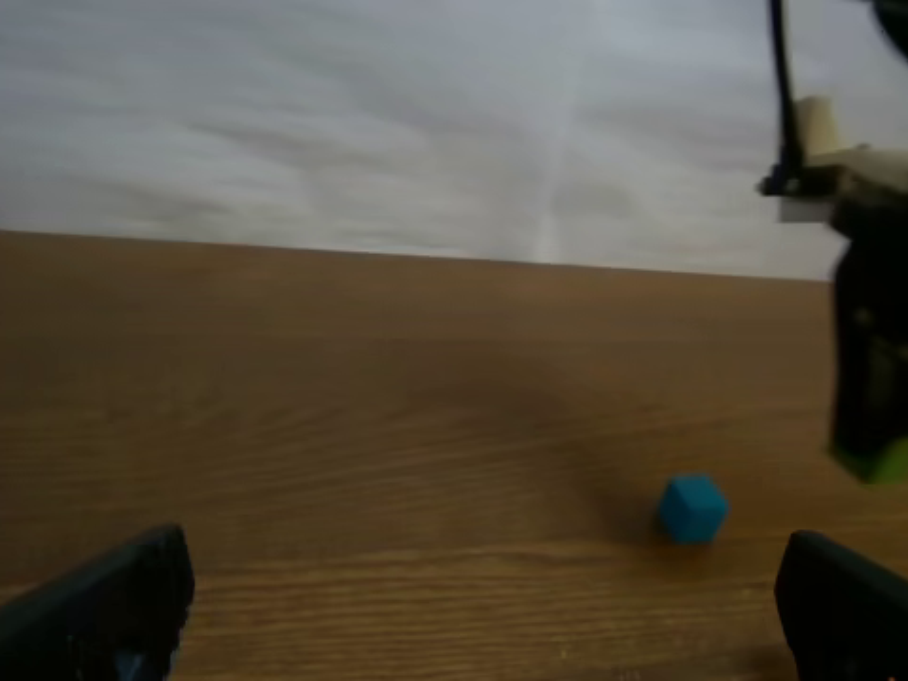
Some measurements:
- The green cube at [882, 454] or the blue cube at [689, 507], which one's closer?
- That would be the green cube.
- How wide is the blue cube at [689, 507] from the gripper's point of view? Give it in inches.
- Just about 1.6 inches.
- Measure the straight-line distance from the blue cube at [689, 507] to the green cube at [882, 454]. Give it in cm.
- I'd say 11.7 centimeters.
